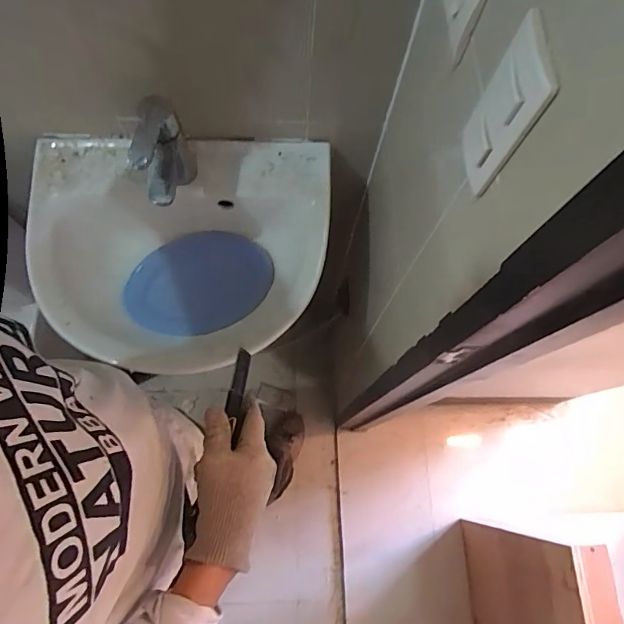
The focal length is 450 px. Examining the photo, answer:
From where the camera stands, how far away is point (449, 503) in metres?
1.362

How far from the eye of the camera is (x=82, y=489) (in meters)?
0.271

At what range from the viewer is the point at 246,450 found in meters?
0.457

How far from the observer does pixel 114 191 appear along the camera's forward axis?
2.388 feet

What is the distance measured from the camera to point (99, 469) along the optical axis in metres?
0.303

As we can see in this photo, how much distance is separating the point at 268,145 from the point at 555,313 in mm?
562

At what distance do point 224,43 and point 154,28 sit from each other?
91mm

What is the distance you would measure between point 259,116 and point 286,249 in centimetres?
23.3

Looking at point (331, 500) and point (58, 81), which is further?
point (331, 500)

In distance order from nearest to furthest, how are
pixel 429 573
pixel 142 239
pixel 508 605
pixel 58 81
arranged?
pixel 58 81
pixel 142 239
pixel 508 605
pixel 429 573

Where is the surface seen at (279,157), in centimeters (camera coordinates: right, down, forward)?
(-5.4, -26.0, 75.1)

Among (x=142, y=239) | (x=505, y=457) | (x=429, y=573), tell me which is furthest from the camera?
(x=505, y=457)

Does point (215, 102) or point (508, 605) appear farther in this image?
point (508, 605)

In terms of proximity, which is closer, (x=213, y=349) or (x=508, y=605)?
(x=213, y=349)

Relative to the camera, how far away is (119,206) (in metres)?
0.740

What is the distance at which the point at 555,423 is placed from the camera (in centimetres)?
148.3

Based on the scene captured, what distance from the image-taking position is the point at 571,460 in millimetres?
1466

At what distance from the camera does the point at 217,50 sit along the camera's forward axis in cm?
61.8

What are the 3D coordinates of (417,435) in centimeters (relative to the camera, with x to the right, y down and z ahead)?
(33.3, 39.3, 141.9)

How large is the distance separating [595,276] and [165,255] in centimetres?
67.3

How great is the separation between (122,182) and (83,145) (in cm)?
8.7

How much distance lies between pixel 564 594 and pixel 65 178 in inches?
45.90

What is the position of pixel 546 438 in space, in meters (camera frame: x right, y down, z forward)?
(0.770, 0.415, 1.473)
